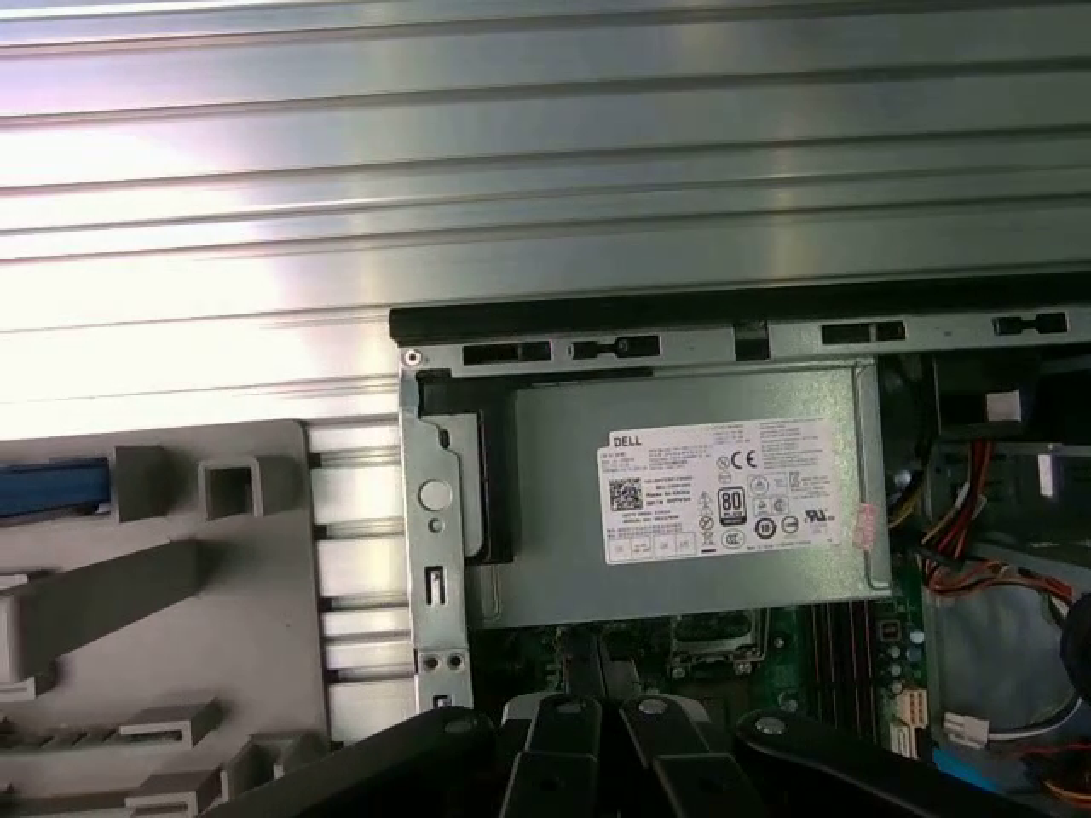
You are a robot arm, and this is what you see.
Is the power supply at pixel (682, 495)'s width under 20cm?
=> yes
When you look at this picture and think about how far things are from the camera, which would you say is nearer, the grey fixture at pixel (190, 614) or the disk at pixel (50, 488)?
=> The disk is closer to the camera.
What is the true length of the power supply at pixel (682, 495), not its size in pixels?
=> 11.9cm.
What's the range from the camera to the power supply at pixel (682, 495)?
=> Maybe 21.6cm.
